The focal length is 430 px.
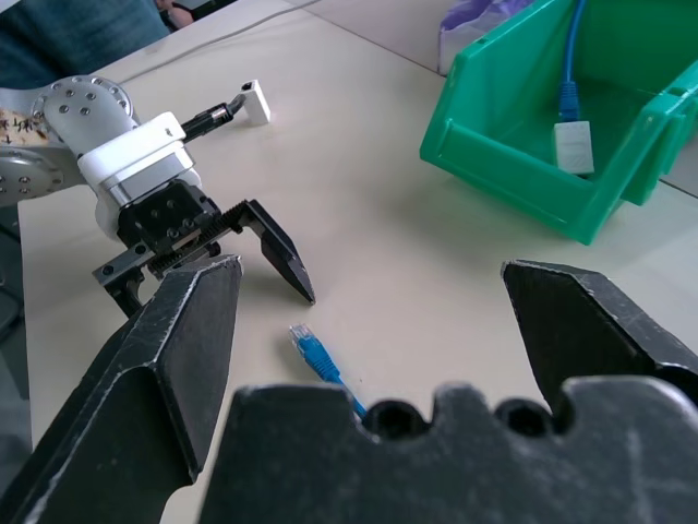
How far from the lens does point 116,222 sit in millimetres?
249

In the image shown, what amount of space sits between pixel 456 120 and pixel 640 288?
14.1cm

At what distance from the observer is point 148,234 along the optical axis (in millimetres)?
240

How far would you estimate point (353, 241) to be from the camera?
0.980 ft

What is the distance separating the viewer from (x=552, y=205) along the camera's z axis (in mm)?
232

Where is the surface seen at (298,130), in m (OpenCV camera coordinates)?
(-0.042, -0.125, 0.408)

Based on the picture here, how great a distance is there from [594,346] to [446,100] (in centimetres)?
21.8

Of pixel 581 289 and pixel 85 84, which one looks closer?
pixel 581 289

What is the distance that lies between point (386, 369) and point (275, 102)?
1.097ft

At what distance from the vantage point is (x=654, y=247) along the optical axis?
240 mm

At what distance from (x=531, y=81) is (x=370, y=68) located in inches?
8.16

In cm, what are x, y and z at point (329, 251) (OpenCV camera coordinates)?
(-0.9, -0.7, 29.8)

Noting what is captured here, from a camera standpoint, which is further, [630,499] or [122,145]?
[122,145]

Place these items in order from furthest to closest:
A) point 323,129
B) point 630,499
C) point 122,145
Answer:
point 323,129 → point 122,145 → point 630,499

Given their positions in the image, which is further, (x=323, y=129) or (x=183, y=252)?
(x=323, y=129)

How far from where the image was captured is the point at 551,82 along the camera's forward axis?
30.4 cm

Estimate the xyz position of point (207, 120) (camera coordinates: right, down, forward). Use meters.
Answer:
(-0.108, -0.114, 0.342)

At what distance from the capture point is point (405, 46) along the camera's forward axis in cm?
46.1

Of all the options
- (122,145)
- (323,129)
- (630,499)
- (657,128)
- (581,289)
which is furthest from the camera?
(323,129)

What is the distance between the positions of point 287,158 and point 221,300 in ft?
1.018

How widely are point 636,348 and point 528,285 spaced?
0.031 meters

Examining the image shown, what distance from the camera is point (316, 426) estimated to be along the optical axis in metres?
0.048

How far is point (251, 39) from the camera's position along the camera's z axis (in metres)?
0.592
